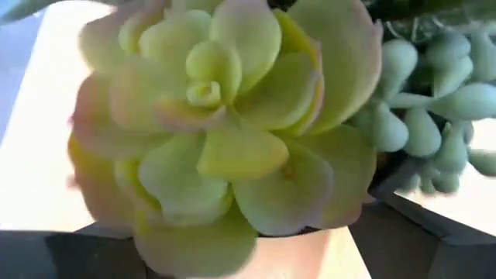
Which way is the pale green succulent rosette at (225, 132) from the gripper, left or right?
left
